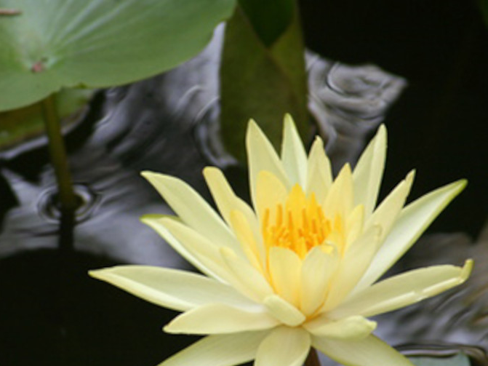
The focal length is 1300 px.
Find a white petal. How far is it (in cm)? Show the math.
Pixel: (171, 287)
Opposite edges: (89, 273), (254, 303)
Size in pixels = sqrt((254 - 89)**2 + (303 - 273)**2) = 168 px
True size ~ 5.2 cm
Depth = focal length * true size / size in pixels = 1300 * 5.2 / 168 = 40.2 cm
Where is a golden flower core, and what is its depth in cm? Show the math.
Pixel: (297, 223)
Opposite edges: (261, 229), (340, 217)
Size in pixels = sqrt((340 - 261)**2 + (229 - 217)**2) = 80 px
True size ~ 2.4 cm
Depth = focal length * true size / size in pixels = 1300 * 2.4 / 80 = 39.0 cm
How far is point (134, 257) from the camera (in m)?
0.593
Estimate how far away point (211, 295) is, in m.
0.404
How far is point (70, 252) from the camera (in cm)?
60.4
